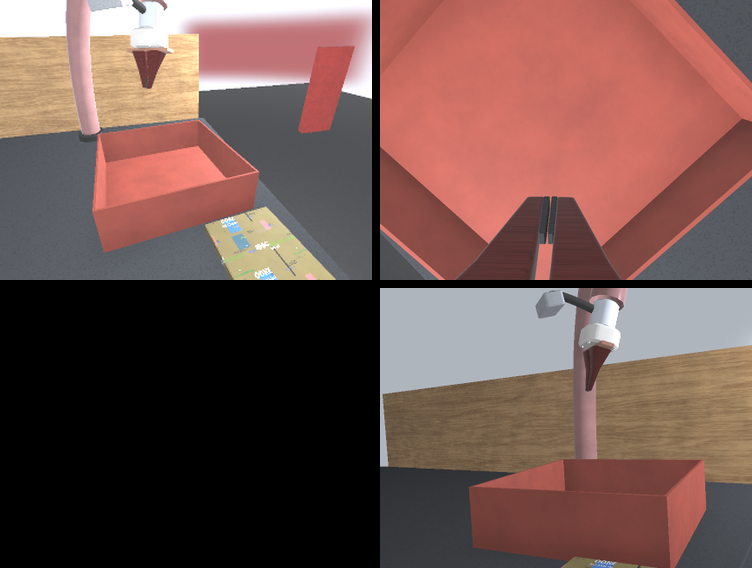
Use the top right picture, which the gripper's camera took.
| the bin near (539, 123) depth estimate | 0.35 m |
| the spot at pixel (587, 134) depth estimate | 0.35 m |
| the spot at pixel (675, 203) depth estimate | 0.32 m |
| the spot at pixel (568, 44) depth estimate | 0.34 m |
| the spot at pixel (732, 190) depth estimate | 0.27 m |
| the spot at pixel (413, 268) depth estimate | 1.38 m |
